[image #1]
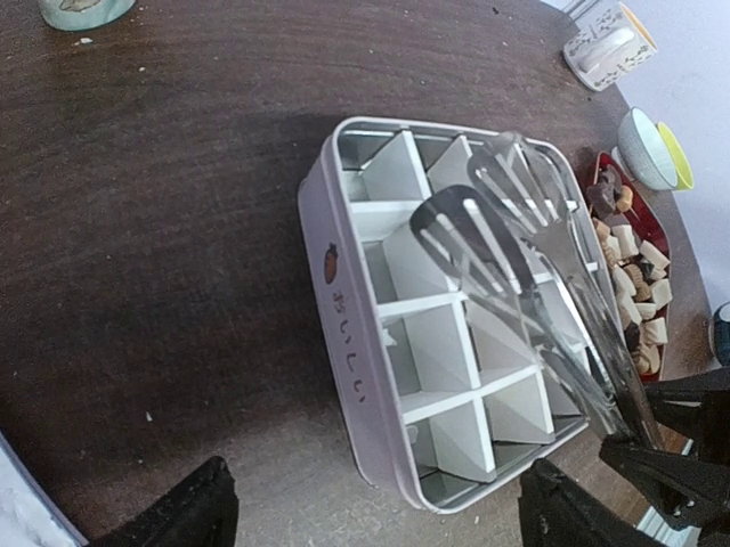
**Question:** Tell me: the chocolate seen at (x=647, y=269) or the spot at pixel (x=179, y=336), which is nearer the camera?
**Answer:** spot at pixel (x=179, y=336)

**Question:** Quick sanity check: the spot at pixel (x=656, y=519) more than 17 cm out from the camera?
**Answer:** yes

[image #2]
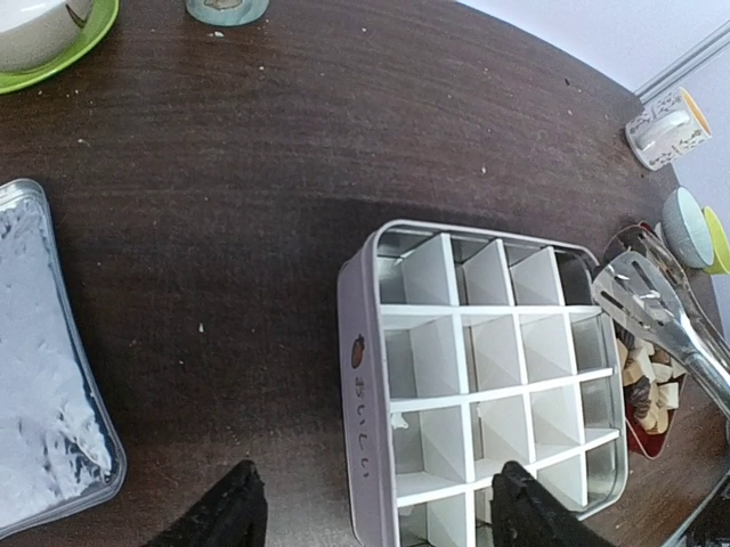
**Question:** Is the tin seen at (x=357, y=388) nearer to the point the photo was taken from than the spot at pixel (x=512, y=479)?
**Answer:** no

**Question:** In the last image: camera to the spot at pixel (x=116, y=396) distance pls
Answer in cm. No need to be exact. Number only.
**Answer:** 16

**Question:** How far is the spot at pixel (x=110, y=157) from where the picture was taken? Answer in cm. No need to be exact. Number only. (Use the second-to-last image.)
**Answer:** 16

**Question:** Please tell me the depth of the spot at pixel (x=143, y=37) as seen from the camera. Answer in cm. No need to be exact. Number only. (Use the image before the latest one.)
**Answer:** 19

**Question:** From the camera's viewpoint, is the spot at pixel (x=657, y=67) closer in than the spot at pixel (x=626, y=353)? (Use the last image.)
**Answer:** no

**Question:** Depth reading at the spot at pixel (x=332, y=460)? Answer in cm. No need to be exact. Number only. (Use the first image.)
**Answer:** 18

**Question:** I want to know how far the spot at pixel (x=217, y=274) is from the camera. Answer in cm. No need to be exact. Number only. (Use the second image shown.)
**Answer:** 20

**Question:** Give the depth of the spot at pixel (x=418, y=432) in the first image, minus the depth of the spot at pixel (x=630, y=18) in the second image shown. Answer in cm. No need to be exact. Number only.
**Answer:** -23

